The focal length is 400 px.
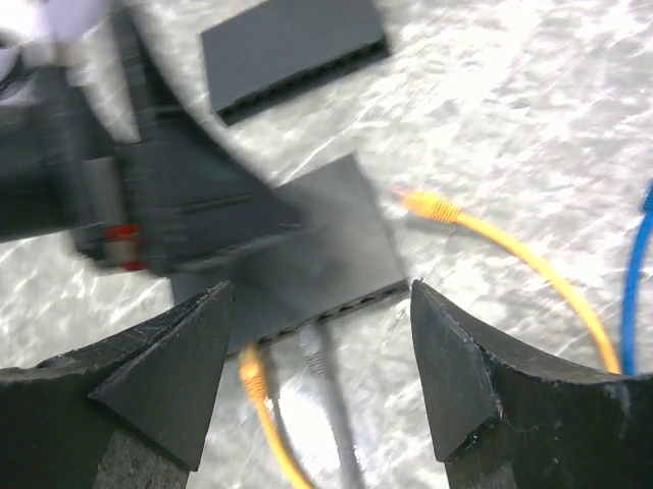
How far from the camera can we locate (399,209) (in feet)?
0.930

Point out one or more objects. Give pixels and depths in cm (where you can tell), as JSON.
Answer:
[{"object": "loose yellow-orange connector", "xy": [429, 207], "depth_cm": 25.2}, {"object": "grey plug", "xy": [311, 357], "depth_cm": 26.6}, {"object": "yellow cable plug", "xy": [250, 376]}, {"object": "flat black plastic switch box", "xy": [337, 234], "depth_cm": 26.4}]

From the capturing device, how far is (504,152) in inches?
10.82

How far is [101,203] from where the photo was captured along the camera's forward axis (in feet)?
0.528

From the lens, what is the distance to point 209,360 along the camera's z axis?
0.121 meters

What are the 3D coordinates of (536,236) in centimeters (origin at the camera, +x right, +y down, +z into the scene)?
(12.6, -0.4, 25.0)

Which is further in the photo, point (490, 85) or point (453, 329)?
point (490, 85)

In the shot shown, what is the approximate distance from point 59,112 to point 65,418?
13.8cm

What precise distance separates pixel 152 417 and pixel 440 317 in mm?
72

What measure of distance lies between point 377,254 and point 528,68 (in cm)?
18.2

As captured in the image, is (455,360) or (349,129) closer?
(455,360)

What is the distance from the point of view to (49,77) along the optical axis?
0.499 ft

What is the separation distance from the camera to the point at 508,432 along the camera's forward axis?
64 millimetres

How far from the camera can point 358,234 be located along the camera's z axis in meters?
0.259

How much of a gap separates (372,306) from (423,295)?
0.466 ft

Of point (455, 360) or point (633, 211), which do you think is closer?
point (455, 360)

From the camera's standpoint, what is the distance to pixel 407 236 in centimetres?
27.5

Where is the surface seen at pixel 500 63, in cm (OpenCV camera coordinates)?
(12.5, -13.5, 30.0)
